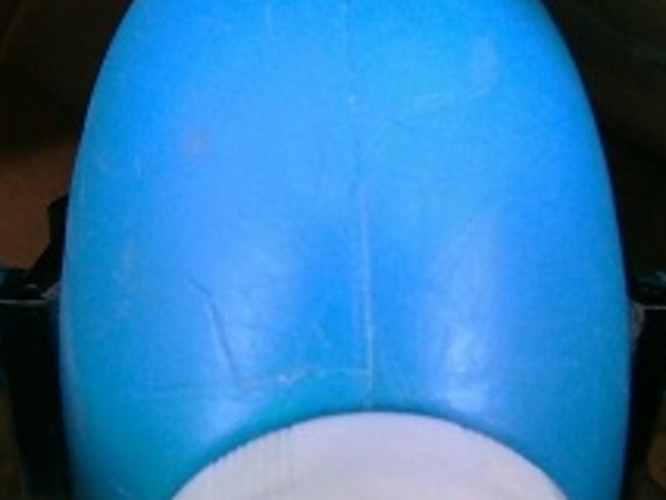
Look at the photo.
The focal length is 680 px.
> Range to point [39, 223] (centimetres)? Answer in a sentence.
The distance from the camera to point [39, 223] comes out to 14.5cm.
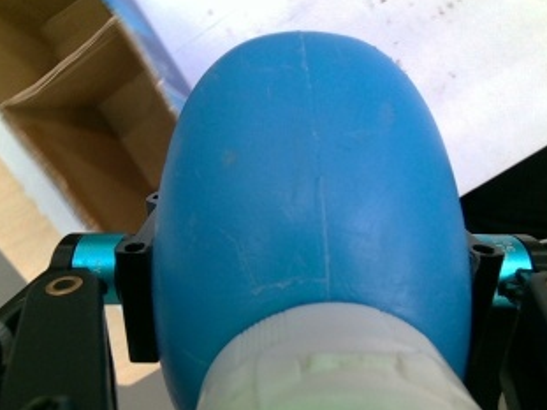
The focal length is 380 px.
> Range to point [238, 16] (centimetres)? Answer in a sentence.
The distance from the camera to point [238, 16] comes out to 38.5cm.
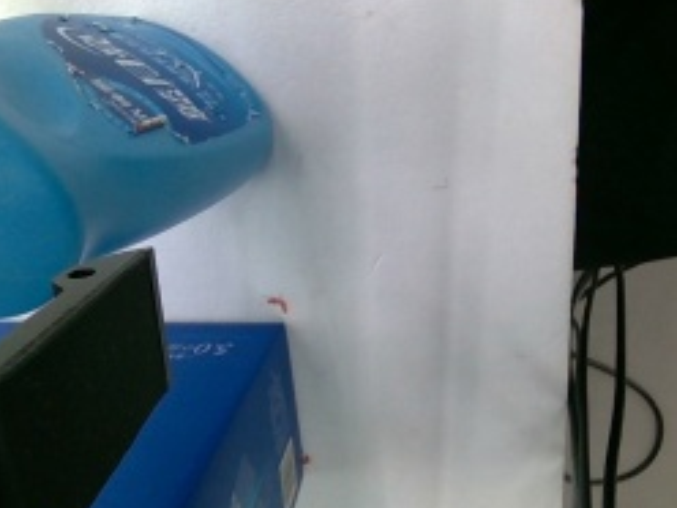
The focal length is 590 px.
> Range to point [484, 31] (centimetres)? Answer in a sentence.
The distance from the camera to point [484, 31] comes out to 24.9cm.
